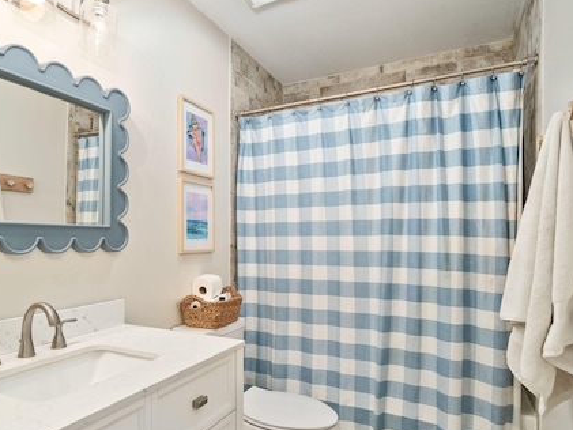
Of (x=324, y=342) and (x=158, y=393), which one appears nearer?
(x=158, y=393)

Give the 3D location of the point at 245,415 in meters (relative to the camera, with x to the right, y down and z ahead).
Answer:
(-0.19, 0.93, 1.65)

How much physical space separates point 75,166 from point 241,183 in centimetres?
114

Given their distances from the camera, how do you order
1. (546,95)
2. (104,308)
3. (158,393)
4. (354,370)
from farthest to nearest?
(354,370) > (546,95) > (104,308) > (158,393)

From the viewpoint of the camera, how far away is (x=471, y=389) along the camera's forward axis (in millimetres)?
1801

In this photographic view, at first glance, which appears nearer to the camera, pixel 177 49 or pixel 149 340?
pixel 149 340

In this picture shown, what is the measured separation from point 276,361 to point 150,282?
962 millimetres

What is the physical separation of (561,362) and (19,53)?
180cm

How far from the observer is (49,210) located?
120cm

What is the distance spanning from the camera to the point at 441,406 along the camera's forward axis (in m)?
1.83

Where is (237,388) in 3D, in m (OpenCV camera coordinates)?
(-0.17, 0.60, 1.23)

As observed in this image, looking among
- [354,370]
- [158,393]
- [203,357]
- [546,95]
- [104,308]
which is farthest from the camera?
[354,370]

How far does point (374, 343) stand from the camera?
1.96 m

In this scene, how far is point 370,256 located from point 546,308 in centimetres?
98

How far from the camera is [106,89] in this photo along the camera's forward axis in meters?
1.45

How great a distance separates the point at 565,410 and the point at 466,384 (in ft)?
1.83

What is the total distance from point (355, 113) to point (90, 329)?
1680mm

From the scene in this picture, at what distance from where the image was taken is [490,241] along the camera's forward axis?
1814 mm

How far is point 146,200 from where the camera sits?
1.63 m

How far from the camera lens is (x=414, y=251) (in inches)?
76.3

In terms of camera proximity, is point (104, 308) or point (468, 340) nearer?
point (104, 308)

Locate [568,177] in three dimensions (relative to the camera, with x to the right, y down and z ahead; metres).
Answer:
(0.73, -0.09, 1.09)

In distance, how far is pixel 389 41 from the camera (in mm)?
2475
